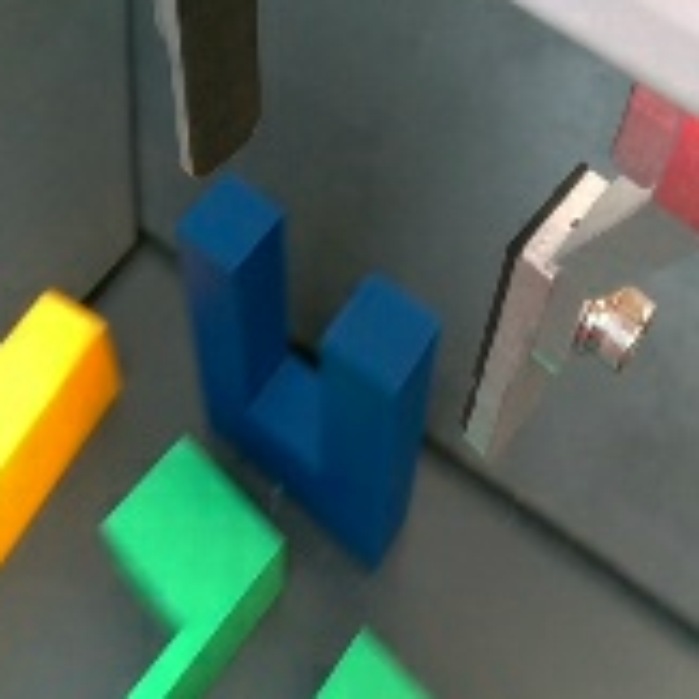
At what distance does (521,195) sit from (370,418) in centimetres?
12.4

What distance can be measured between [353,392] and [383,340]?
0.056 ft

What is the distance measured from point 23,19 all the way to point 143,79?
67 mm

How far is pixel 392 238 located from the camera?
331 mm

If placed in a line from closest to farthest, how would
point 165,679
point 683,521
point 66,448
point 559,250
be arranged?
point 559,250 < point 165,679 < point 683,521 < point 66,448

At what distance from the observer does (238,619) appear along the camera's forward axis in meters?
0.262

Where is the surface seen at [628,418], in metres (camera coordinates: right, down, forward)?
(0.119, 0.022, 0.295)

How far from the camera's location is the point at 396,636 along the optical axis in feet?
0.928

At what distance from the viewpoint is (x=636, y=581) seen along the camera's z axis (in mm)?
293

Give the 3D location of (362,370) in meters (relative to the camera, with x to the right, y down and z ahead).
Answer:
(0.004, 0.006, 0.225)

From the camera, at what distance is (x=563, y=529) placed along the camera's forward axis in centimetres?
30.3

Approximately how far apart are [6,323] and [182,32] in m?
0.254

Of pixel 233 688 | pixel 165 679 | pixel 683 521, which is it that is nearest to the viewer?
pixel 165 679

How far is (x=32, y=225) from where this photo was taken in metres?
0.340

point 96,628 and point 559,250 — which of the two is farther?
point 96,628

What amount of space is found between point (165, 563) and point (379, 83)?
7.79 inches

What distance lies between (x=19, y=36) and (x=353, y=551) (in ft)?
0.855

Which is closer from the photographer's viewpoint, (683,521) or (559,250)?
(559,250)

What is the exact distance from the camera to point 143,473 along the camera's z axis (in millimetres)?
313

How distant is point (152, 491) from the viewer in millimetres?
275

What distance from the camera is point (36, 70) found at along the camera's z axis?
13.65 inches

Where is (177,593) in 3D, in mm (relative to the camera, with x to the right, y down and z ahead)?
(-67, 71, 254)

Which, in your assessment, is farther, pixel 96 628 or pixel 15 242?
pixel 15 242
